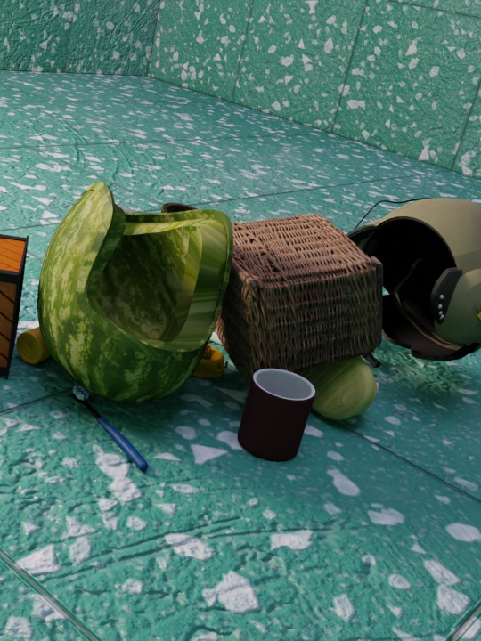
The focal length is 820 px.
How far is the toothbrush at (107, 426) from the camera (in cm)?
92.9
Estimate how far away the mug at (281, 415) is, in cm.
96.2
